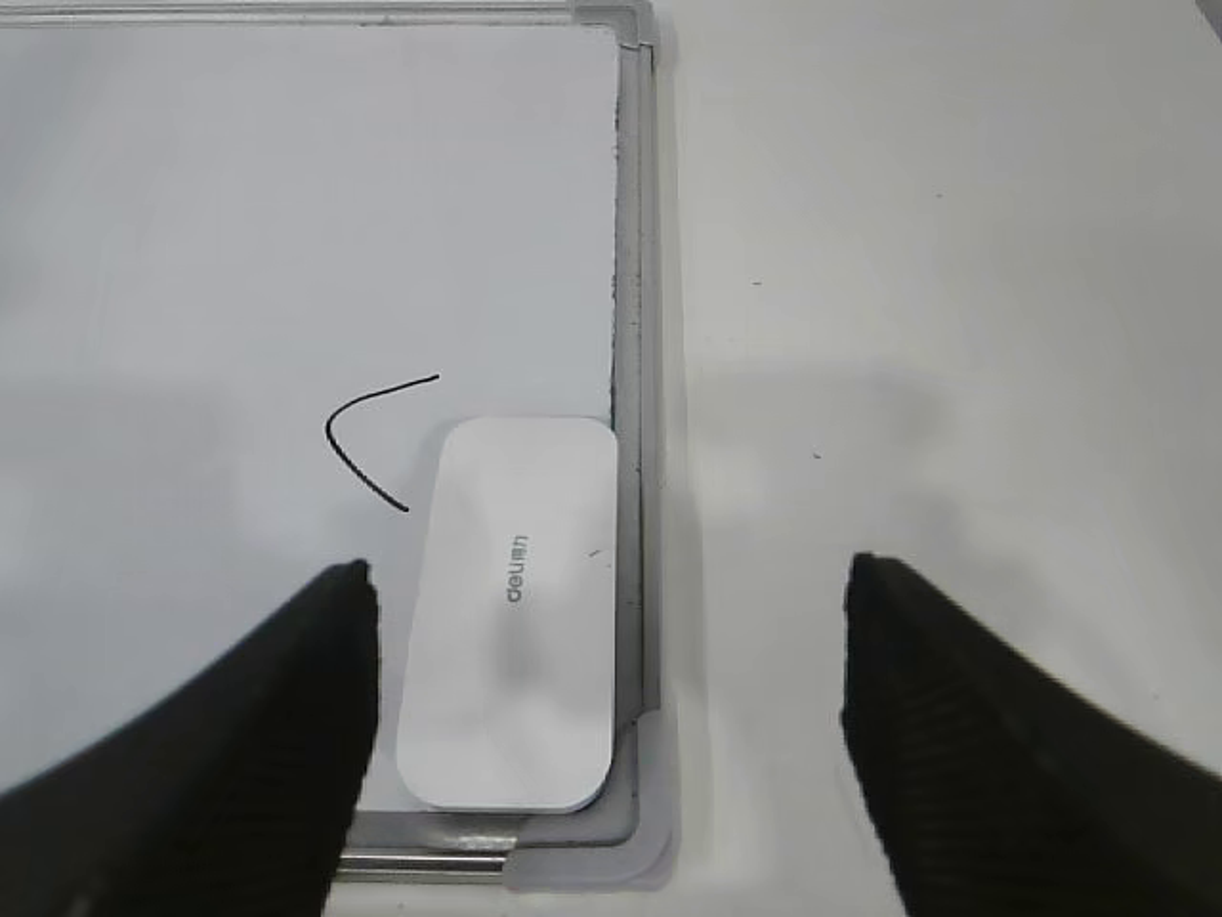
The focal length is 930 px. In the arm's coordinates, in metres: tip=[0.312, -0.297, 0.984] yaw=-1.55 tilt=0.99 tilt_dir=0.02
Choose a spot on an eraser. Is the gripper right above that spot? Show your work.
Eraser: pixel (510, 610)
Where the gripper would land: (592, 840)
Offset right in the picture ≈ -0.024 m
Offset up in the picture ≈ 0.060 m
Picture right, in the arm's axes = (cos(yaw), sin(yaw)) = (cos(-1.55), sin(-1.55)) = (0.021, -1.000)
Picture up, in the arm's axes = (-sin(yaw), cos(yaw)) = (1.000, 0.021)
Move = offset right × picture right + offset up × picture up = -0.024 × (0.021, -1.000) + 0.060 × (1.000, 0.021) = (0.059, 0.025) m
Goal = tip + move = (0.312, -0.297) + (0.059, 0.025) = (0.371, -0.272) m
Distance to move = √(0.059² + 0.025²) = 0.064 m
Lined up (within 0.02 m)? 0.064 ≥ 0.02, so no
